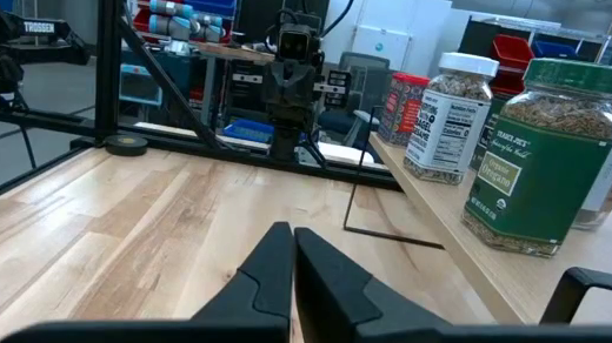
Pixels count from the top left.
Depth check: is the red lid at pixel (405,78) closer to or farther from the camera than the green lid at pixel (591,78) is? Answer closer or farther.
farther
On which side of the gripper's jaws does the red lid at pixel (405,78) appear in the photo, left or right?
right
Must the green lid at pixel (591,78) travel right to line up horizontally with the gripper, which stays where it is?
no
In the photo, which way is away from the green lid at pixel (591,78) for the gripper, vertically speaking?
down
